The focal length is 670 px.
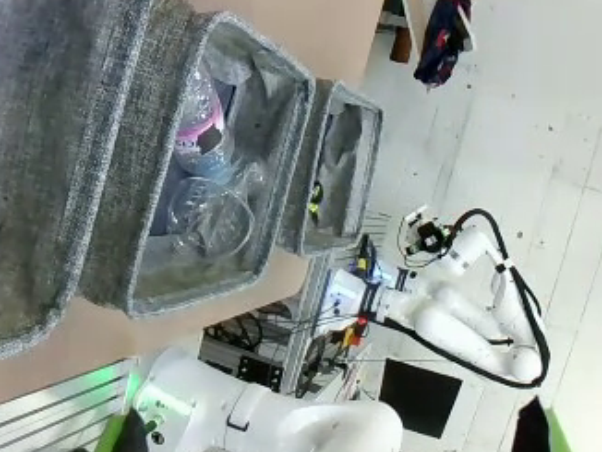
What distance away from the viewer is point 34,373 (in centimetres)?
48.3

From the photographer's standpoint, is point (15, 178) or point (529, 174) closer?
point (15, 178)

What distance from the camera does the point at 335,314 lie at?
2169 millimetres

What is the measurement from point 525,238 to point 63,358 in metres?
3.681

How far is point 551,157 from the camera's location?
12.569 ft

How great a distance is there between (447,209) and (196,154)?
11.678 ft

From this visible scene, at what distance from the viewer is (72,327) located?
20.51 inches

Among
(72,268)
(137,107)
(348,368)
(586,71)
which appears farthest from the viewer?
(586,71)

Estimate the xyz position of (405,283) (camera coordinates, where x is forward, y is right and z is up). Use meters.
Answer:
(2.329, 0.366, -0.199)

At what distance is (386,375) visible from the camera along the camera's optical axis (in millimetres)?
2945

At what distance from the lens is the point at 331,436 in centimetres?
92.2

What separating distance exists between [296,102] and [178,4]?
0.261 metres

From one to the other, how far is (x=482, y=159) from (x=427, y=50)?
1314 mm

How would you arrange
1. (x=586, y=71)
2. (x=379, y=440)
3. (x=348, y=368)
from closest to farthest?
(x=379, y=440)
(x=348, y=368)
(x=586, y=71)

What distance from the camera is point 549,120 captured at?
12.583 feet

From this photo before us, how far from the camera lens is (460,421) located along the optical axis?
11.755 feet

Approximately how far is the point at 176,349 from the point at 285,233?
36.4cm

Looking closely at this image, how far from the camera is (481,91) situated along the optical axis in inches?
155.30

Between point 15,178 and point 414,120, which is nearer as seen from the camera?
point 15,178

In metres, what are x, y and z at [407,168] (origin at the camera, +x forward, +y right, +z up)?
(4.049, 0.647, 0.351)

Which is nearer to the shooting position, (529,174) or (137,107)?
(137,107)

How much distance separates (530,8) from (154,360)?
365.9 cm

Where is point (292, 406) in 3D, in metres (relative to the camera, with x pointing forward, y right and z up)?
(0.974, -0.012, -0.269)
